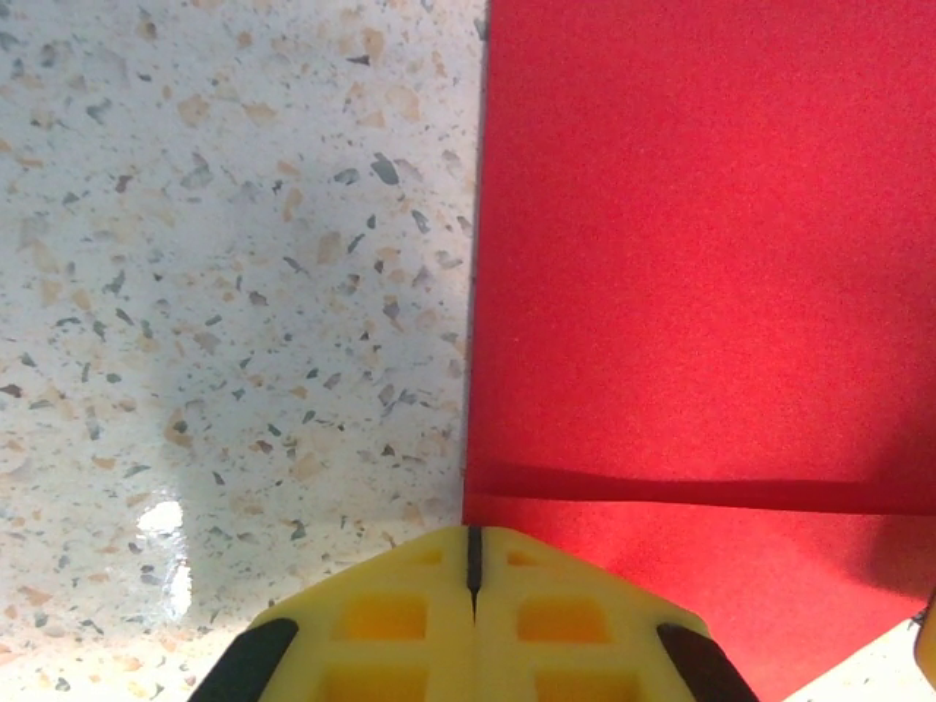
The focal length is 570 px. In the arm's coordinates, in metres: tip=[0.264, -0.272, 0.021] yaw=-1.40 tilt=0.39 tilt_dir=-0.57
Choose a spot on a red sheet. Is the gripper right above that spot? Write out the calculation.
Red sheet: pixel (704, 413)
Going straight down, the gripper lands at: (461, 530)
Gap right in the image ≈ 0.048 m
Gap up in the image ≈ 0.018 m
Image right, in the arm's axes = (cos(yaw), sin(yaw)) = (cos(-1.40), sin(-1.40)) = (0.170, -0.985)
Image up, in the arm's axes = (-sin(yaw), cos(yaw)) = (0.985, 0.170)
Move = gap right × image right + gap up × image up = 0.048 × (0.170, -0.985) + 0.018 × (0.985, 0.170) = (0.026, -0.044) m
Goal = tip + move = (0.264, -0.272) + (0.026, -0.044) = (0.290, -0.316) m
Distance to move = √(0.026² + (-0.044)²) = 0.051 m
Lined up (within 0.02 m)? 0.051 ≥ 0.02, so no
